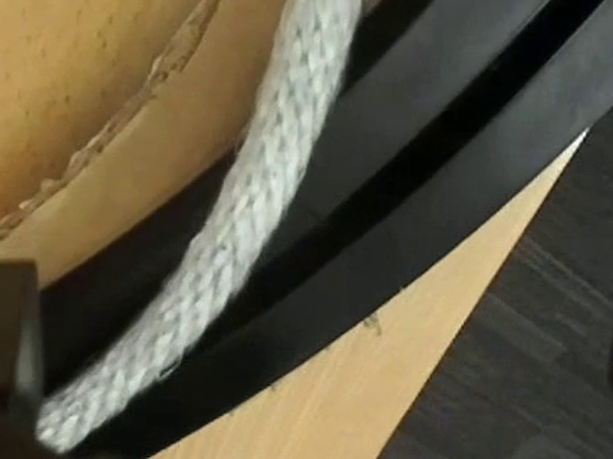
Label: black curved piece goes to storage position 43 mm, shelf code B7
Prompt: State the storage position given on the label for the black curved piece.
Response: 43 mm

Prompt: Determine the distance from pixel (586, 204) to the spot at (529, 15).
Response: approx. 117.6 cm

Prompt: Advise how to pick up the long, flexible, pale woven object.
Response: Pinch it firmly across its width

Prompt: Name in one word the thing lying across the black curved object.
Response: Rope

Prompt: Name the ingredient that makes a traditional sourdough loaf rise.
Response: Sourdough starter (wild yeast)

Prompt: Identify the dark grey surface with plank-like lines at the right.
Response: It is a floor.

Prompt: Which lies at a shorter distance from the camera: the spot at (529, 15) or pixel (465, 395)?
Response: the spot at (529, 15)

